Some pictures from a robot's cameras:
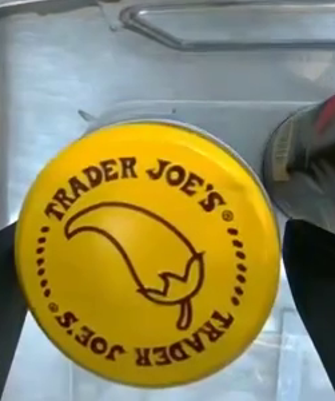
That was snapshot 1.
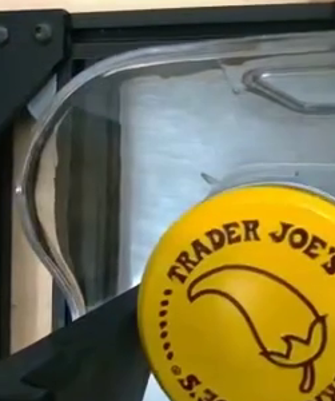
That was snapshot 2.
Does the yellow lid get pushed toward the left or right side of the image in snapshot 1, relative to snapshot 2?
left
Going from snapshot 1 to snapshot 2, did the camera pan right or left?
left
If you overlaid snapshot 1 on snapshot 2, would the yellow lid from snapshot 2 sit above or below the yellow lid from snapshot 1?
below
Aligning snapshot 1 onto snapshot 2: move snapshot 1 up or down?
down
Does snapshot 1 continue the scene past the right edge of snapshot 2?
yes
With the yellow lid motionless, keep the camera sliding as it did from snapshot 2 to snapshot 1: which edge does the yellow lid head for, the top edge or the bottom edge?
the top edge
